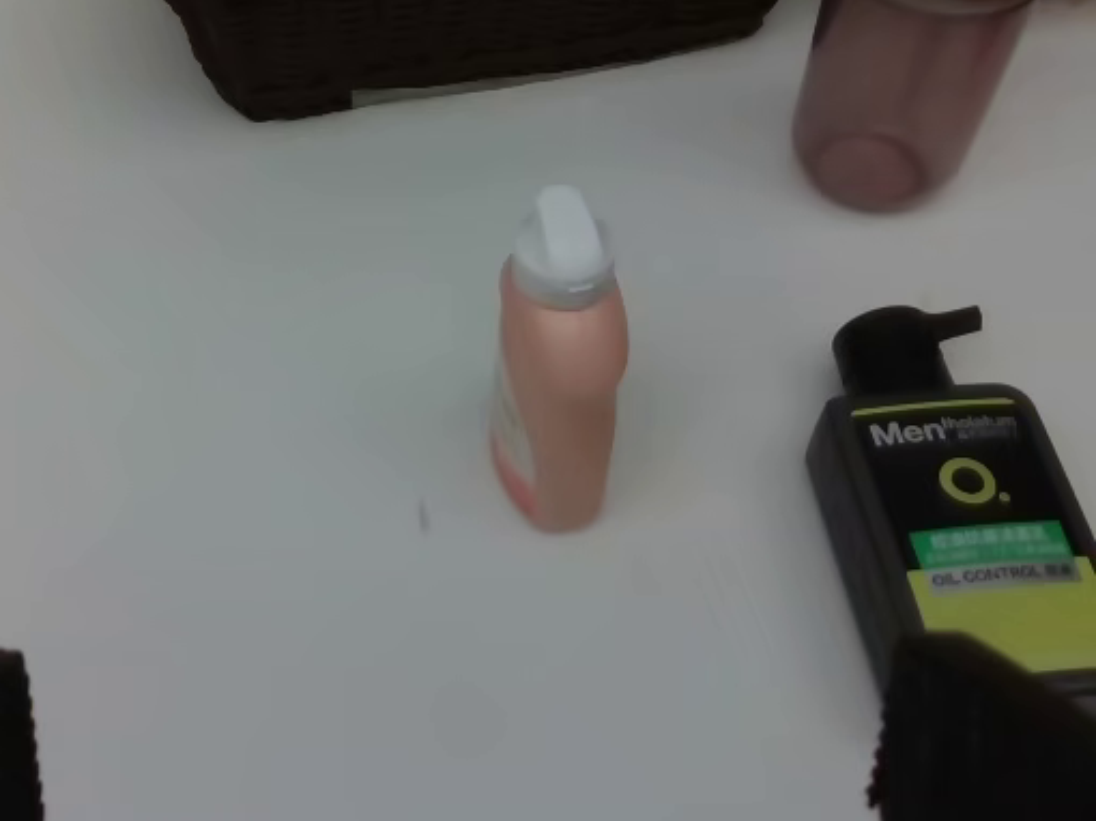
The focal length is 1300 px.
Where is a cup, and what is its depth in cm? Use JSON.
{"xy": [907, 67], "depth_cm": 43.6}
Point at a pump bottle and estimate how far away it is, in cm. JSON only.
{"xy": [968, 497], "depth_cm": 37.7}
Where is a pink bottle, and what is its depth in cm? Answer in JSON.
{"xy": [559, 381], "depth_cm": 35.6}
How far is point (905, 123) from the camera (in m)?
0.46
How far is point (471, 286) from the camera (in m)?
0.48
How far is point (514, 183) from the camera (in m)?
0.51
